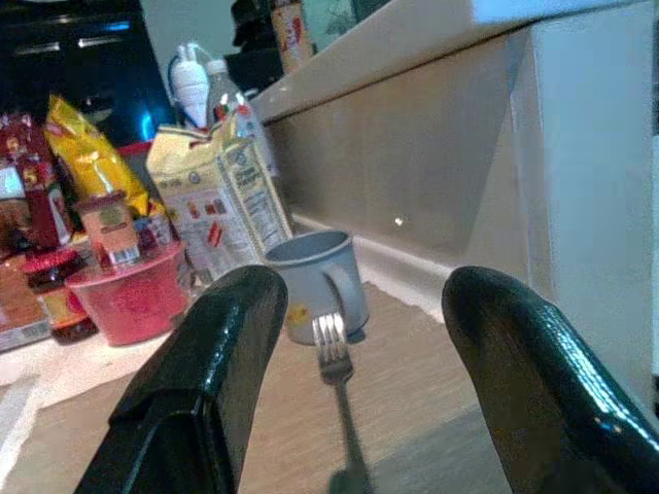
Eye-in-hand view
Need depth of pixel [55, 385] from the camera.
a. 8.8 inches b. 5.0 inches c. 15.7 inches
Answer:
c
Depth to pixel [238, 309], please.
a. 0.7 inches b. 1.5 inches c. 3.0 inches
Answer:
c
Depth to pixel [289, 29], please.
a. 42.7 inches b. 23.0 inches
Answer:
b
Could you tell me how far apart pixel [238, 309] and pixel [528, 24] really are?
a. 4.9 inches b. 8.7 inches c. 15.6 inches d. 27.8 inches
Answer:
b
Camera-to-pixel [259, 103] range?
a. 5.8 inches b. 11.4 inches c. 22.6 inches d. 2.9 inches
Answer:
c
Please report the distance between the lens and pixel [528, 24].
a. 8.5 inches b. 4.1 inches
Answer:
a
